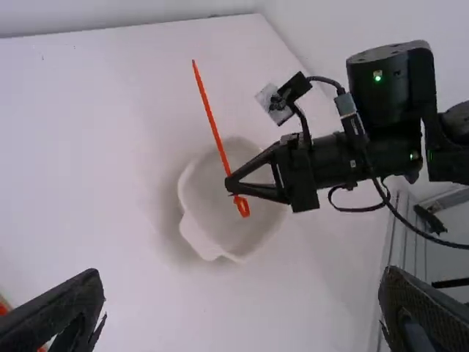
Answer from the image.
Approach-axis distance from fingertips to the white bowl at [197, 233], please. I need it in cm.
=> 19.4 cm
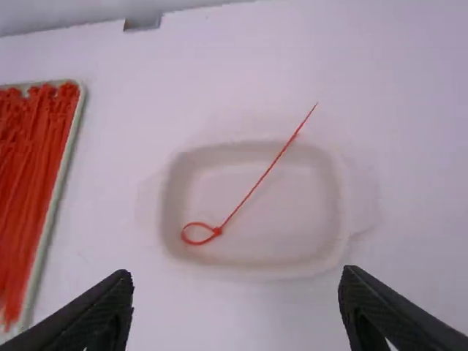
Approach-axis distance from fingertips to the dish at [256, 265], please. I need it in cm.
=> 15.4 cm
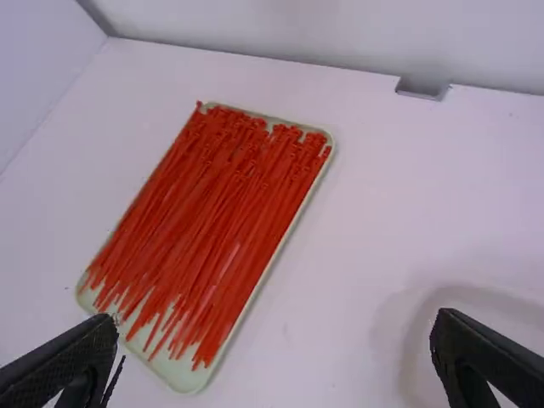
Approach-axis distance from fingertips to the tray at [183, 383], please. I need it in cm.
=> 18.6 cm
